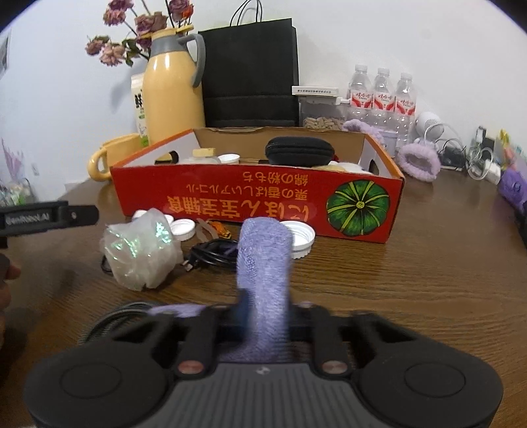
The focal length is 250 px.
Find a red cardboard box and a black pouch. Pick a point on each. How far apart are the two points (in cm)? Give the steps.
Red cardboard box: at (257, 204), depth ~ 23.3 cm
Black pouch: at (300, 151), depth ~ 23.0 cm
Difference across the image ~ 6.8 cm
Depth difference = 23.3 - 23.0 = 0.3 cm
Distance = sqrt(difference across the image**2 + depth difference**2) = sqrt(6.8**2 + 0.3**2) = 6.8 cm
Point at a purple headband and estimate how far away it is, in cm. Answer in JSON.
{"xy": [418, 161], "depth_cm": 37.6}
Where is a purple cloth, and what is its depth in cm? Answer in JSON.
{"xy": [263, 263], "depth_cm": 11.9}
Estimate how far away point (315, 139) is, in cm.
22.9
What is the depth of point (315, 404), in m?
0.043
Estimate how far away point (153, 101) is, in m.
0.421
